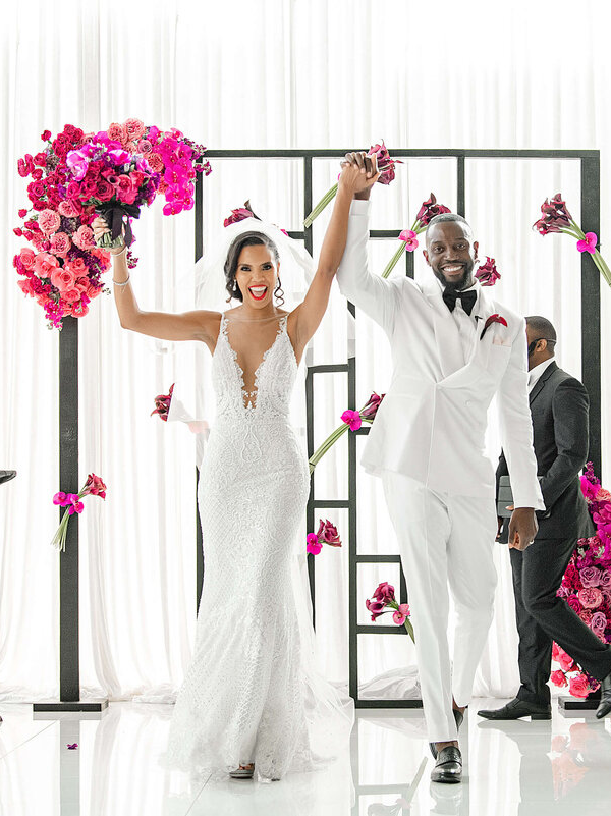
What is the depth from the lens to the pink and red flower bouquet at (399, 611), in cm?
532.8
